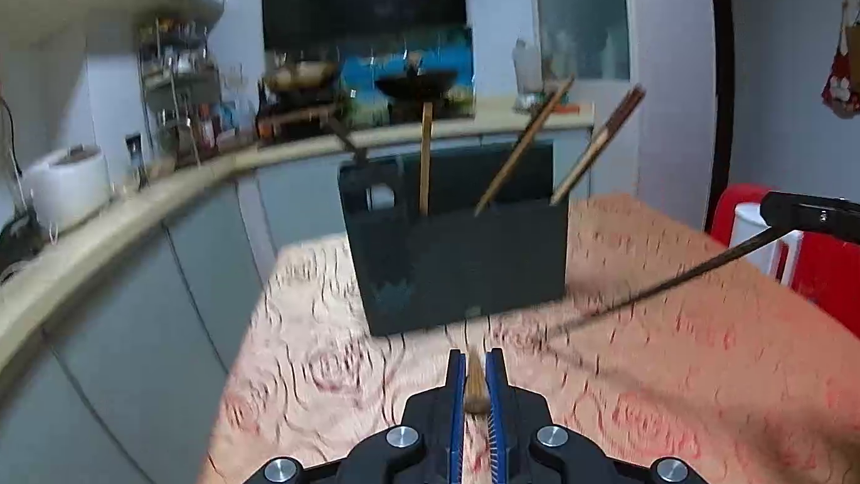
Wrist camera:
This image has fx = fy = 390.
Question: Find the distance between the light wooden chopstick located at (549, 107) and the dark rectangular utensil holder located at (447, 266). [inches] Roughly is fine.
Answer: ~7 inches

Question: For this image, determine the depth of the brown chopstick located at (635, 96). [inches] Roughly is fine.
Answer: ~12 inches

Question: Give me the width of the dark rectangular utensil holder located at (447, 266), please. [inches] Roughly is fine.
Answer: ~8 inches

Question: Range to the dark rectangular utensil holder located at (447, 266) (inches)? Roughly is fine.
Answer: ~14 inches

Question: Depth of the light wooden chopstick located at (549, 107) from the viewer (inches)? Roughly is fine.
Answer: ~13 inches

